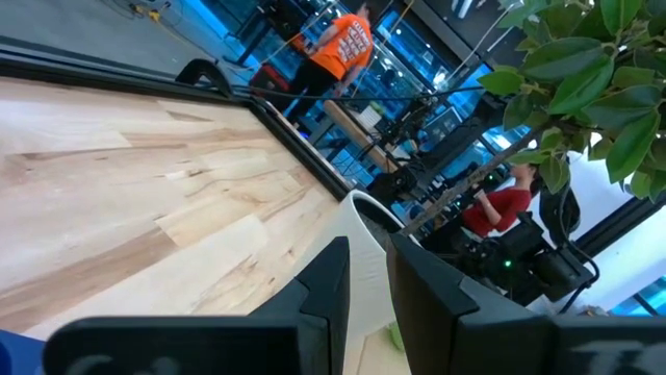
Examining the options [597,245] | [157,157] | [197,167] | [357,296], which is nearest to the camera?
[357,296]

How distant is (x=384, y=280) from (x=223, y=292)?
0.151 meters

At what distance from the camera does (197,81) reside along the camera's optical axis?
0.643 metres

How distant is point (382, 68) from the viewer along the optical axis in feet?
12.400

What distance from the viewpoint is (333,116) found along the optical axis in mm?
2172

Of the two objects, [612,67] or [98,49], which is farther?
[98,49]

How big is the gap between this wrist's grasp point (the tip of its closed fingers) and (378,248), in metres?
0.172

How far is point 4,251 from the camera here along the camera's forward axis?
0.208 metres

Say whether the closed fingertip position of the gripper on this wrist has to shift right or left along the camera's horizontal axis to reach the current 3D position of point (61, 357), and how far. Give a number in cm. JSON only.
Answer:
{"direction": "left", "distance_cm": 4.0}

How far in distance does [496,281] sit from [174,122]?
58.3 cm

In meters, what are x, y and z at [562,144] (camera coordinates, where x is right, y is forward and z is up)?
(0.207, 0.306, 0.043)

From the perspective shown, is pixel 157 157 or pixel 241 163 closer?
pixel 157 157

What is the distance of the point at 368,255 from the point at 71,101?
34.8 cm

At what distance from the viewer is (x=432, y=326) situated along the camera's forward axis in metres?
0.068

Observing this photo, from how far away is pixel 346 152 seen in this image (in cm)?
266.9

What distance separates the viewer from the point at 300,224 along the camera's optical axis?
53.7cm

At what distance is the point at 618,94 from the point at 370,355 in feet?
1.176

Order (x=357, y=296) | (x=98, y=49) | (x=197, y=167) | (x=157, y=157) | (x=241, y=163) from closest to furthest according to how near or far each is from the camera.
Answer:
1. (x=357, y=296)
2. (x=157, y=157)
3. (x=197, y=167)
4. (x=241, y=163)
5. (x=98, y=49)

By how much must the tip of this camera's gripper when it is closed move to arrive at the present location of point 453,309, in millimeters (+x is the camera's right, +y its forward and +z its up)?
(11, -49, -2)

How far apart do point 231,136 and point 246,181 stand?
0.123 metres

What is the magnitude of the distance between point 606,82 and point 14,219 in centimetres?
39.6

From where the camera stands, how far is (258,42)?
3.714 meters

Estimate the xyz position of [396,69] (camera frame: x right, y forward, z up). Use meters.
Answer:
(0.672, 3.729, 1.346)

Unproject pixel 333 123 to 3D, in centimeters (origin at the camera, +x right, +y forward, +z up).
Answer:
(-2.0, 232.0, 46.2)

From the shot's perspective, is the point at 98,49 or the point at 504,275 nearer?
the point at 504,275

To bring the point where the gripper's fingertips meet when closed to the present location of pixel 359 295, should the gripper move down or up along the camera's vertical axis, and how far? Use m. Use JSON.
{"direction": "down", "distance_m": 0.072}

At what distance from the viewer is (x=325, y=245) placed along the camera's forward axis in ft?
1.031
